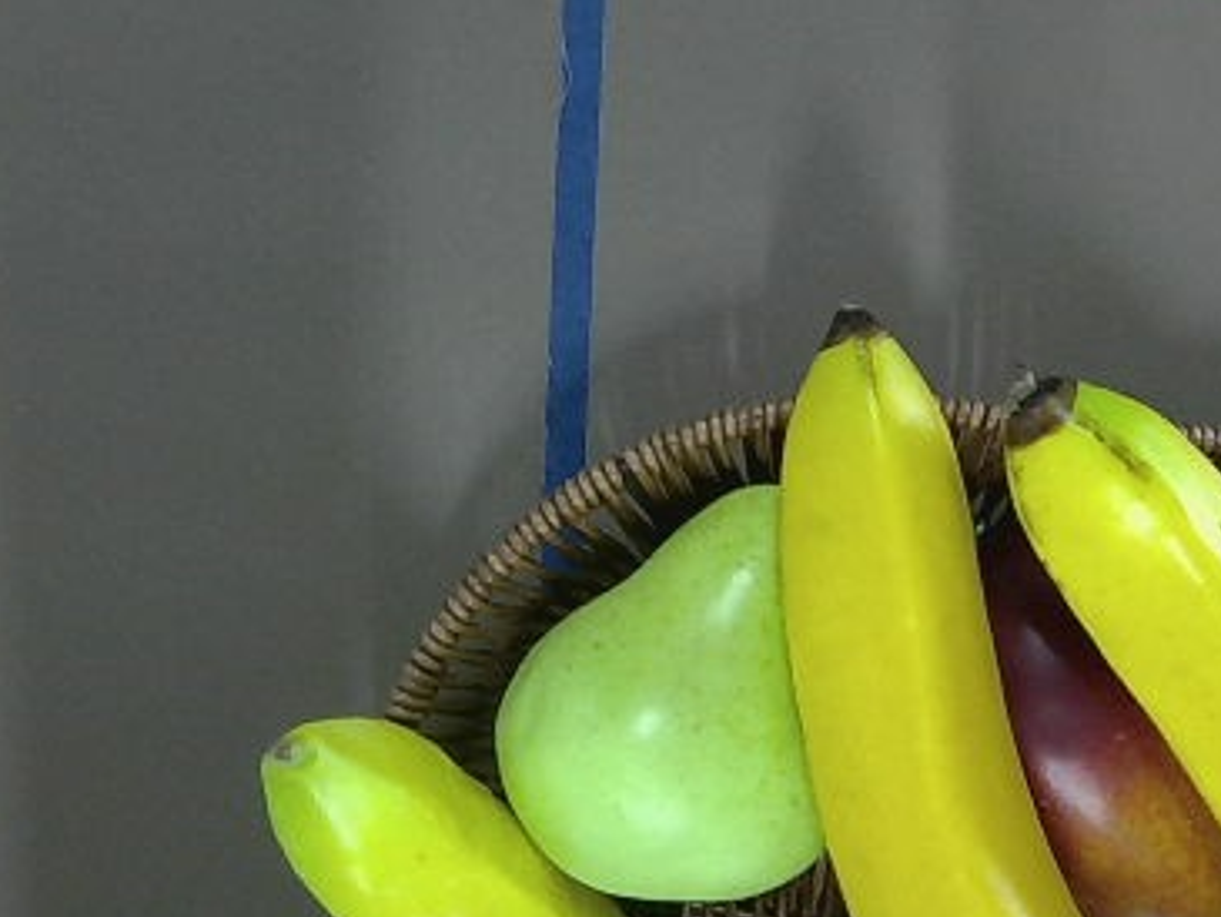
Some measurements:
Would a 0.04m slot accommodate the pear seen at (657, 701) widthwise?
no
